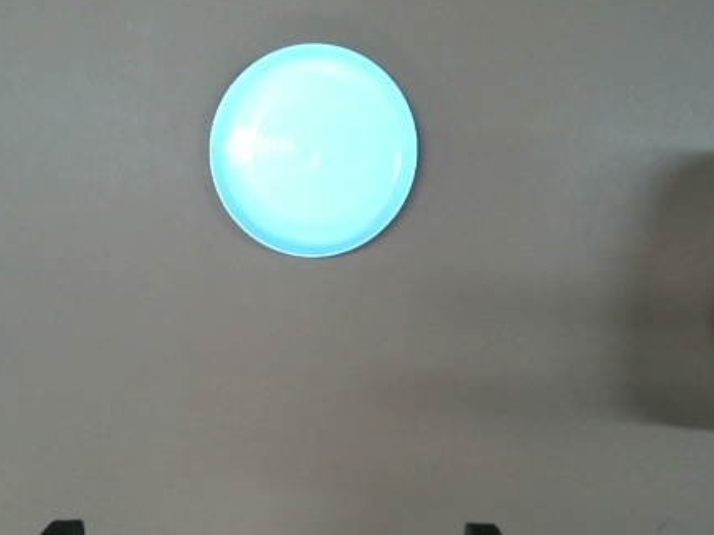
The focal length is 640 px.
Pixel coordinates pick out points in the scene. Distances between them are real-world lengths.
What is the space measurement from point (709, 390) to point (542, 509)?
196 millimetres

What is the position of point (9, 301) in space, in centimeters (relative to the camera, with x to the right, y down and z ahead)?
(-34.4, 3.3, 60.9)

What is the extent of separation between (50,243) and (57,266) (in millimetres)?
23

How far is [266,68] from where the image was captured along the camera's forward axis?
57.1cm

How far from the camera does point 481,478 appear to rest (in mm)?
632

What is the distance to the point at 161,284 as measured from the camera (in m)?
0.609

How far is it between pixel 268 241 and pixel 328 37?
190 mm

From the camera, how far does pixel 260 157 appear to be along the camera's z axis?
58.7 centimetres

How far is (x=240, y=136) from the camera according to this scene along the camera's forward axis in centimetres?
58.3

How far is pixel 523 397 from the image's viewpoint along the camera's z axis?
62.4 cm

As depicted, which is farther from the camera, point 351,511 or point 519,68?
point 351,511

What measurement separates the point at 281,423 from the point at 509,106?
0.367 meters

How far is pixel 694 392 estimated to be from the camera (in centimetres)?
62.5

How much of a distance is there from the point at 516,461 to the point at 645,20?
16.47 inches

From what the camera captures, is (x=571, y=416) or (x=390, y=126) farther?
(x=571, y=416)

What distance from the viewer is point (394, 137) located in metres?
0.583

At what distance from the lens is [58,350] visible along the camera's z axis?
2.016ft

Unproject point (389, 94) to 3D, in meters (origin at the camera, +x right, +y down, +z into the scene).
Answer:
(0.027, -0.150, 0.576)

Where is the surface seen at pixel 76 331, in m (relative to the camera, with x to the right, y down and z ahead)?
(-0.277, 0.063, 0.613)

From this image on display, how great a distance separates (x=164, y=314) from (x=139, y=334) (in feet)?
0.107

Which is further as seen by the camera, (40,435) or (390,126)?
(40,435)
